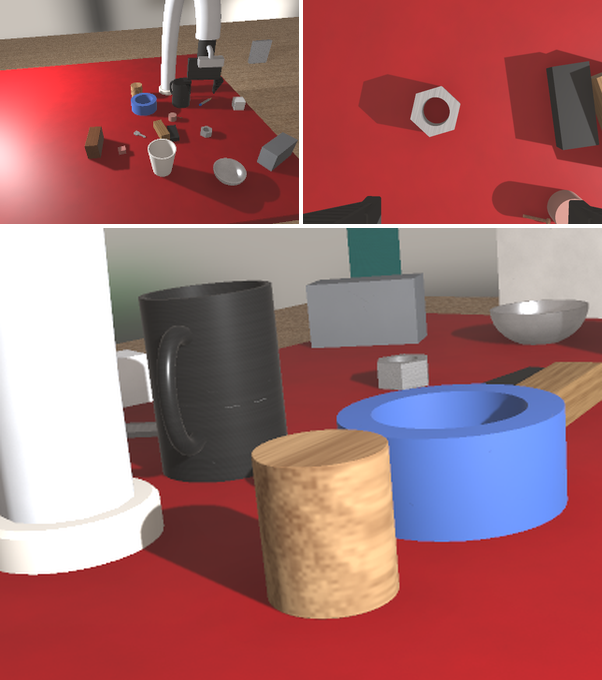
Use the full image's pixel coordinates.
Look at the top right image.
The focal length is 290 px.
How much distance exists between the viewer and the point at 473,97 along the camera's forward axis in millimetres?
266

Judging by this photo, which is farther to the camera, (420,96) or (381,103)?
(381,103)

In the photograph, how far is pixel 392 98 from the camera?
267 millimetres

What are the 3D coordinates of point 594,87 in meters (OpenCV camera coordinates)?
(0.120, -0.020, 0.248)

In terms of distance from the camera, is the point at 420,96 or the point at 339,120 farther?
the point at 339,120

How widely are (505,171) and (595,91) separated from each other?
10.4cm

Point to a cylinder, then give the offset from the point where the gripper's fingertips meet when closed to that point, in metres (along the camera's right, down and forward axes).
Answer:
(560, 205), offset (0.083, 0.037, 0.133)

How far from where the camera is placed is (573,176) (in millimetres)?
269

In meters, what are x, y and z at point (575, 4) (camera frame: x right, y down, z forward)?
(0.108, -0.095, 0.259)

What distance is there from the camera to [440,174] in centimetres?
27.1

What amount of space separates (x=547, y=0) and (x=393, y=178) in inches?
8.38

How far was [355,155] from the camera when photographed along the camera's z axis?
272 millimetres

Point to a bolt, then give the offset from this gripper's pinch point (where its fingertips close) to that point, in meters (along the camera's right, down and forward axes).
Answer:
[538, 219], offset (0.070, 0.056, 0.153)

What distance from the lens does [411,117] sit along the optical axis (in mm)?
248

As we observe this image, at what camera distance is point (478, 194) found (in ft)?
0.892

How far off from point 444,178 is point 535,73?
127 mm

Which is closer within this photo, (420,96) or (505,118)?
(420,96)

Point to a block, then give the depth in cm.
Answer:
(572, 105), 24.8 cm

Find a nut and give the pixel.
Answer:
[421,118]

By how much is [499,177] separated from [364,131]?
0.132 meters

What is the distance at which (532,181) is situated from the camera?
0.887 feet
